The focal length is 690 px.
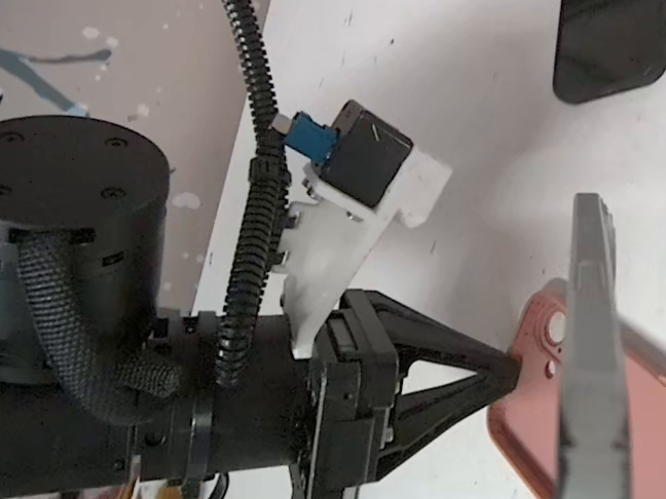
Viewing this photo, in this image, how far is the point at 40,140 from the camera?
0.840 ft

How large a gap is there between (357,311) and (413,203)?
0.05 metres

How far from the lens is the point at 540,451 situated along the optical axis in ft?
1.05

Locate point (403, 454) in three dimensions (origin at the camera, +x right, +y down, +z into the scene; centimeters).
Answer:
(3.3, 8.3, 31.9)

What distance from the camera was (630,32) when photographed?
303mm

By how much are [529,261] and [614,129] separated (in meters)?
0.08

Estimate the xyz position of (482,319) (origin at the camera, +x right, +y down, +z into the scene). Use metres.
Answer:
(0.080, 0.037, 0.380)

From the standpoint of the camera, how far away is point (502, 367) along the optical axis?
329 mm

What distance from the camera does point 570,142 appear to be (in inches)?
13.45

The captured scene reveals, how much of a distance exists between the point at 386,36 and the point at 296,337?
32.6cm

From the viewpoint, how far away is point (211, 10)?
90.7 centimetres

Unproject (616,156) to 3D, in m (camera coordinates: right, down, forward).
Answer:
(0.131, -0.040, 0.308)

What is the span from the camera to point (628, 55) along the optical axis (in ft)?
0.99

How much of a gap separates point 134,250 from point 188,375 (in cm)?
6.0

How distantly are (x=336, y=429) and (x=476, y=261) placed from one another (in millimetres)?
151

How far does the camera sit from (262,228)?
275mm

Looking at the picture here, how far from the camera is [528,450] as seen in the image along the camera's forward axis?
326mm
